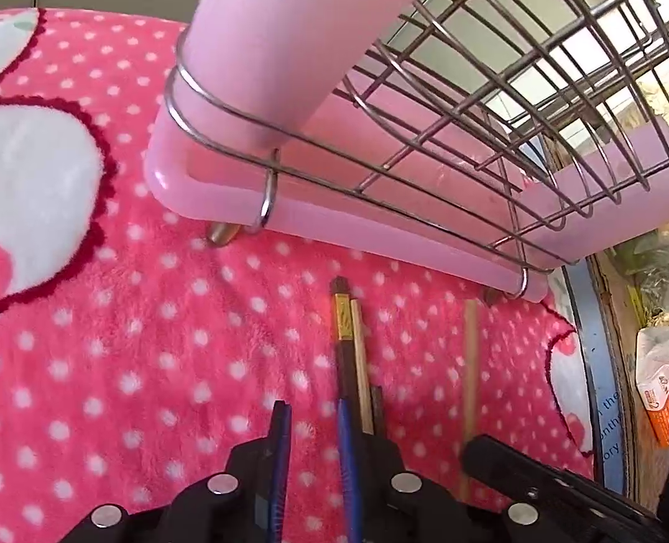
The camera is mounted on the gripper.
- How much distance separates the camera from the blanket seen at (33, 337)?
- Around 106 millimeters.
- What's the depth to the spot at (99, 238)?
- Around 134 millimeters.
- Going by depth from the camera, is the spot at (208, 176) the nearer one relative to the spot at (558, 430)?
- Yes.
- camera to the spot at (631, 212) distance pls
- Around 169 millimeters.
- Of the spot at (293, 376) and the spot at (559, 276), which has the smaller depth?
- The spot at (293, 376).
